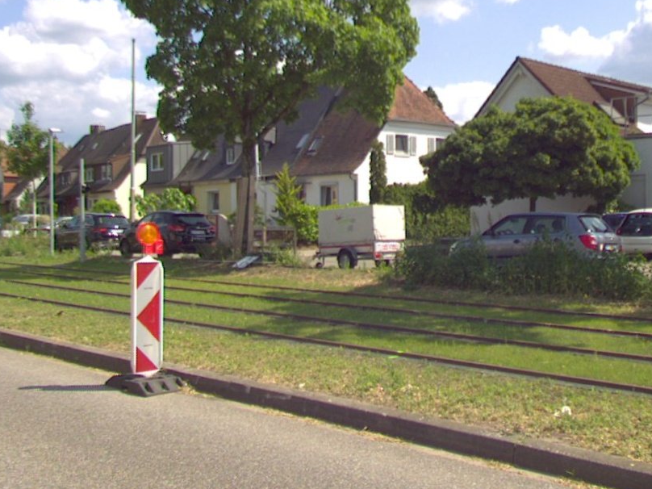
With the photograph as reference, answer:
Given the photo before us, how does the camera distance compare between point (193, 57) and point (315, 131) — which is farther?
point (315, 131)

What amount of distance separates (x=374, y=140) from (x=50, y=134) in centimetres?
1443

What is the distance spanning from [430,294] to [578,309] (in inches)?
124

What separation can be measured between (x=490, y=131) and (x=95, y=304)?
53.6ft

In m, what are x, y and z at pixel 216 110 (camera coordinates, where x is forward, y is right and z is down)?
(25.82, -3.42, -4.15)

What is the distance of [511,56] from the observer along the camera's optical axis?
31.8 m

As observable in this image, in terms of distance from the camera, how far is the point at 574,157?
83.2 ft

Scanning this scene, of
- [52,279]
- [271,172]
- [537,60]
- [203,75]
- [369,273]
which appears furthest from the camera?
[271,172]

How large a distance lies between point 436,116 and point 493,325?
34.2 m

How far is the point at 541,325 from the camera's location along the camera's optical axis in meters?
10.2

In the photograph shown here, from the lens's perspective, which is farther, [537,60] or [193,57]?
[537,60]

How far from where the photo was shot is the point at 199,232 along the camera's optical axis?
1083 inches

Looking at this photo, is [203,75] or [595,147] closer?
[203,75]

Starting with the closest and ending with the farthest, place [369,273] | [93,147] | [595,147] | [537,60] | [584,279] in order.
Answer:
[584,279], [369,273], [595,147], [537,60], [93,147]

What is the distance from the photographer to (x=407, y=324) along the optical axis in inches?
408

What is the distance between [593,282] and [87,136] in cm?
7280

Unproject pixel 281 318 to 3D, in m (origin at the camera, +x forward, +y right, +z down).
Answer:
(11.48, -0.60, 1.00)

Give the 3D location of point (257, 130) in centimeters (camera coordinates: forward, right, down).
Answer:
(2379, -195, -328)

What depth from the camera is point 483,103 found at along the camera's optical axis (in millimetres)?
33219

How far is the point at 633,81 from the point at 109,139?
5147 cm

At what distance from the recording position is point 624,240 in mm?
13432

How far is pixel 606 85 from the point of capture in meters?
33.7

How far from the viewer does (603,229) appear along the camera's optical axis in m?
15.6
